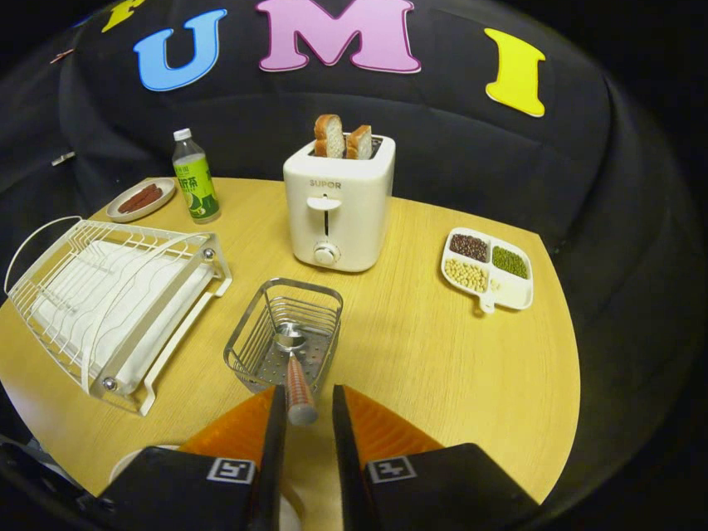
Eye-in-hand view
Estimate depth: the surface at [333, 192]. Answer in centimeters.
That's 27.9 cm.
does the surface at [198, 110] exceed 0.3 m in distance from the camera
Yes.
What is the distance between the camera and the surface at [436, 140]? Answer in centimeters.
51.3 cm or so.
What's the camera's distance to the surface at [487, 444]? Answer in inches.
The camera is 7.5 in from the surface at [487, 444].
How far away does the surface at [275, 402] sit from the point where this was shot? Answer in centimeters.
Somewhere near 11.3 cm.
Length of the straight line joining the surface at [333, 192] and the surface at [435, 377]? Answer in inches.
My estimate is 9.8 in.
